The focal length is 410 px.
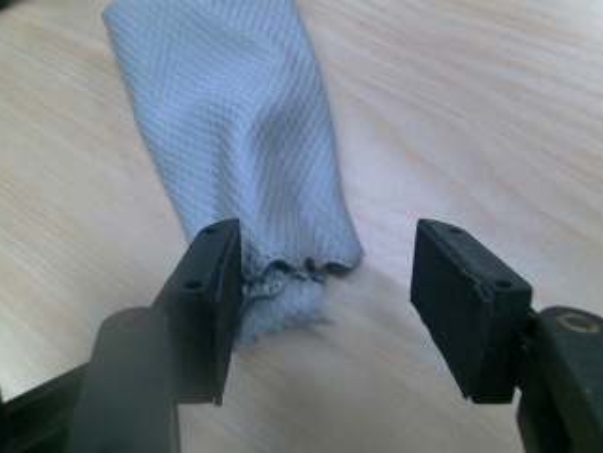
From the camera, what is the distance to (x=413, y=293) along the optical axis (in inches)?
4.02

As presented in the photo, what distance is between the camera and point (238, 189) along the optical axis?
110 mm

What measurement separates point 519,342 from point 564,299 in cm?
7.6

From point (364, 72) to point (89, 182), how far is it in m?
0.113

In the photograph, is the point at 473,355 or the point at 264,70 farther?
the point at 264,70

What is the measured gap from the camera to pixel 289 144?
129 mm

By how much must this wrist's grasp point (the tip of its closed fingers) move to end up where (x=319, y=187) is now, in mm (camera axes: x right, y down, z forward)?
(-1, -18, 13)

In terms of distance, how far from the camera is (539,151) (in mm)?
144

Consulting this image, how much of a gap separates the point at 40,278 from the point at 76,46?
0.098 meters

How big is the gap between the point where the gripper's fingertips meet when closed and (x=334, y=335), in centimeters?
3.6

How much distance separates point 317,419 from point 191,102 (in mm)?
112

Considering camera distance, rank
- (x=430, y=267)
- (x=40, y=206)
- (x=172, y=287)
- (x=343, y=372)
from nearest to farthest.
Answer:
(x=172, y=287) < (x=430, y=267) < (x=343, y=372) < (x=40, y=206)

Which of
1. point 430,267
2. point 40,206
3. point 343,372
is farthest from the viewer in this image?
point 40,206

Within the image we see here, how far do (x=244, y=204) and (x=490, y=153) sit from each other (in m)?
0.093

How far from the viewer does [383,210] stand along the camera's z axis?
0.143m

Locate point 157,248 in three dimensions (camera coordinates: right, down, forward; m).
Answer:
(-0.051, 0.008, 0.145)

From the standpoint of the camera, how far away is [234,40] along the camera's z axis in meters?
0.153

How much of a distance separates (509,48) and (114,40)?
0.153 m

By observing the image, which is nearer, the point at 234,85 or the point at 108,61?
the point at 234,85

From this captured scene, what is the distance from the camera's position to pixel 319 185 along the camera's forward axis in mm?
126

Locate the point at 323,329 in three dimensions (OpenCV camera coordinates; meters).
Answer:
(0.007, 0.033, 0.134)

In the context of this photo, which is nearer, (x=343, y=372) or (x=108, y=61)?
(x=343, y=372)

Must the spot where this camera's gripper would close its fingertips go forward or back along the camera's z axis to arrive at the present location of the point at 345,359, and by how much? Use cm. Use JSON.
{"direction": "forward", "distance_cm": 1.9}

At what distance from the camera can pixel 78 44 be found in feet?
0.557

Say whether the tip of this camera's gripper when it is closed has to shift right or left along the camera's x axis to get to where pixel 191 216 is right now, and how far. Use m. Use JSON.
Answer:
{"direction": "left", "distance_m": 0.041}

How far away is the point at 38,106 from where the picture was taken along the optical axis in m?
0.163

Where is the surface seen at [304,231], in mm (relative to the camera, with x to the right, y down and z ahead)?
(1, 1, 113)
